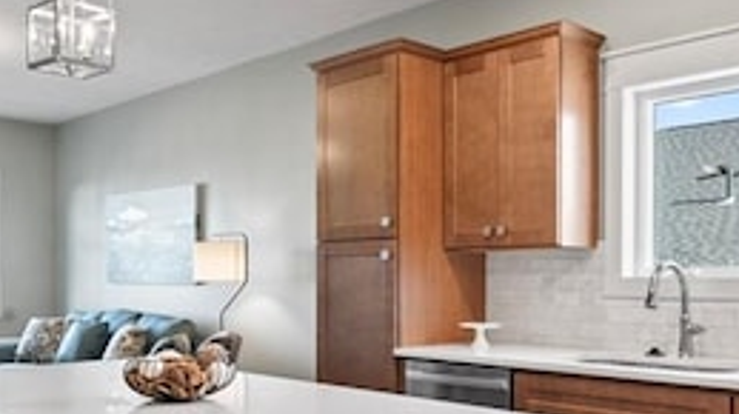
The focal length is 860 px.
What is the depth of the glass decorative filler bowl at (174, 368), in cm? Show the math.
Edges: (122, 376), (237, 360)
Actual size ≈ 32.1 cm
Apparent size = sqrt((237 - 122)^2 + (376 - 360)^2) = 116 px
Depth = focal length * actual size / apparent size = 860 * 32.1 / 116 = 238.0 cm
